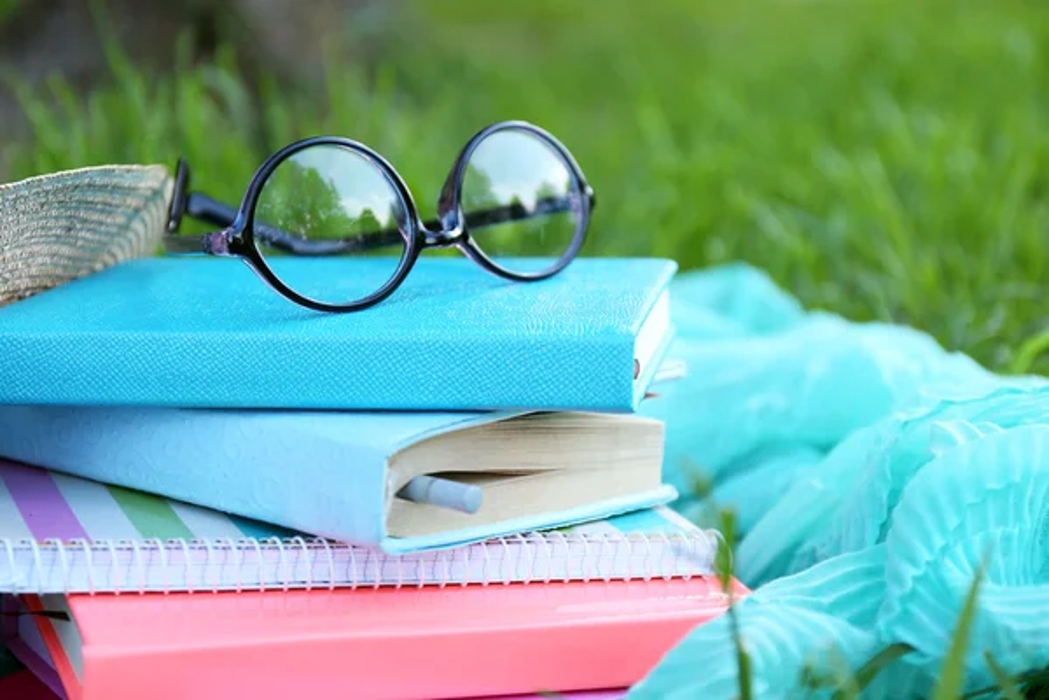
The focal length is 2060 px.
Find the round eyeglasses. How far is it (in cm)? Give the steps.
Pixel: (382, 216)
Opposite edges: (165, 237), (595, 198)
Size in the image = sqrt((595 - 165)^2 + (237 - 198)^2) = 432 px
Real size: about 14.9 cm
Depth = focal length * real size / size in the image = 2060 * 14.9 / 432 = 71.1 cm
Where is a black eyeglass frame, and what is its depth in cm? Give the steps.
Pixel: (413, 233)
Opposite edges: (168, 230), (595, 205)
Size in the image = sqrt((595 - 168)^2 + (230 - 205)^2) = 428 px
Real size: about 14.1 cm
Depth = focal length * real size / size in the image = 2060 * 14.1 / 428 = 67.9 cm
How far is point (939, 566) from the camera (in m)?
0.59
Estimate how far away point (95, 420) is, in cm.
63.9
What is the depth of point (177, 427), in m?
0.62
